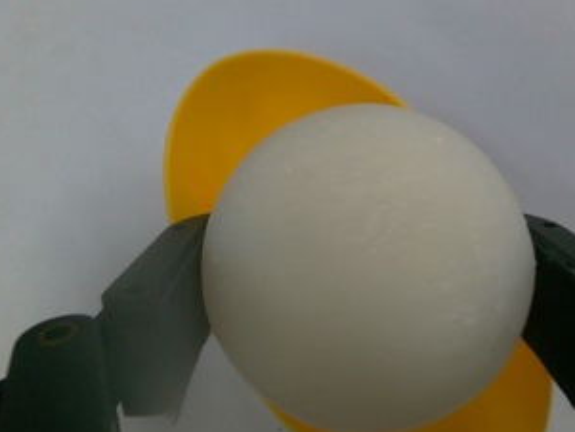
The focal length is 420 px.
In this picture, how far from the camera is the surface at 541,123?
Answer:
15.8 centimetres from the camera.
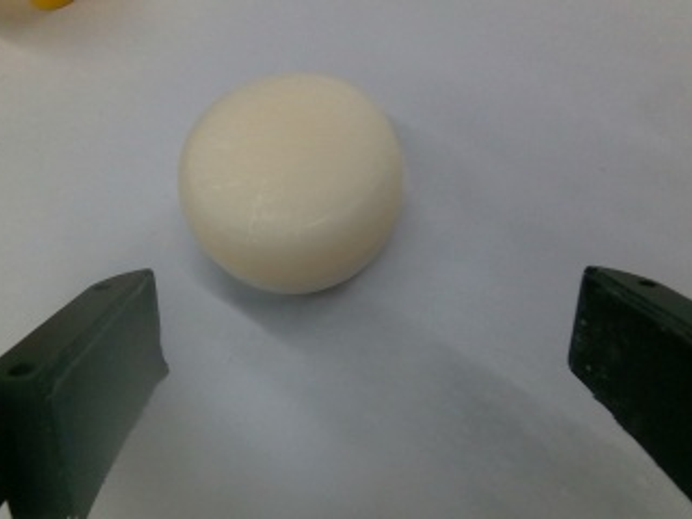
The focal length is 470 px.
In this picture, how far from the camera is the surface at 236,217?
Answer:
12.6 centimetres from the camera.
